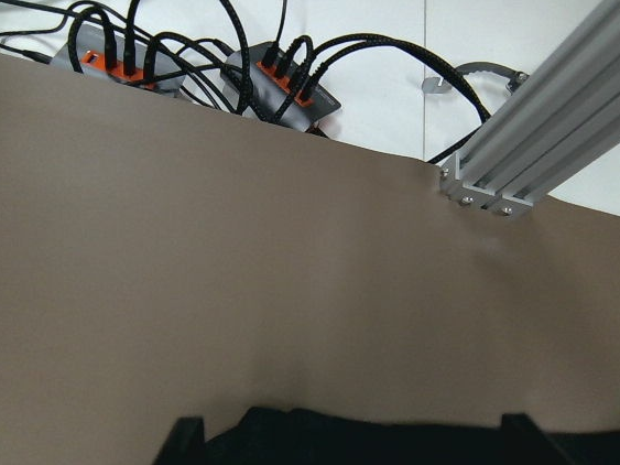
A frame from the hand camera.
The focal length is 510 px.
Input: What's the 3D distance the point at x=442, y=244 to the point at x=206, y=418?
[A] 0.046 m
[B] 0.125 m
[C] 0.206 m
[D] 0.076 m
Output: [C]
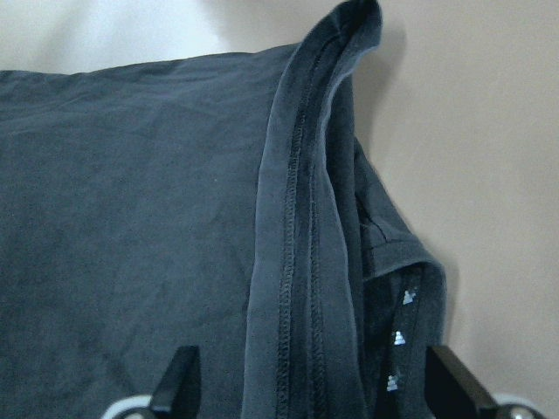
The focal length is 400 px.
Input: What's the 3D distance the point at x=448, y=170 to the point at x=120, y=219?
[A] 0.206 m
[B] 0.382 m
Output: [A]
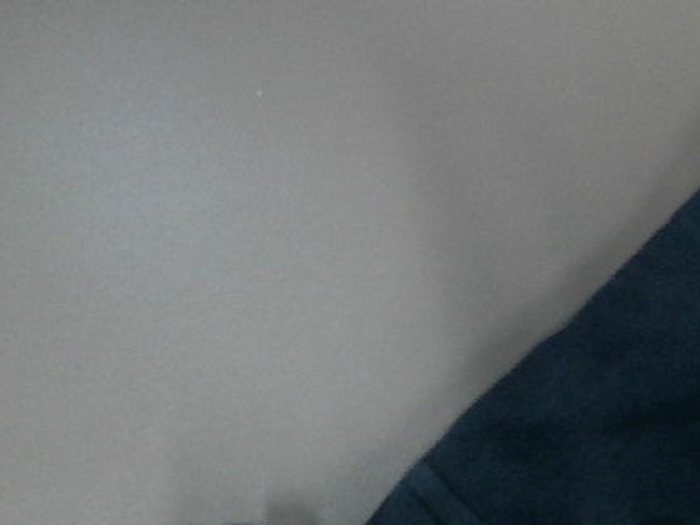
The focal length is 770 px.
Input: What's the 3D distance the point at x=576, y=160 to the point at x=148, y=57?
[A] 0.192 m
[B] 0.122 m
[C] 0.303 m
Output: [B]
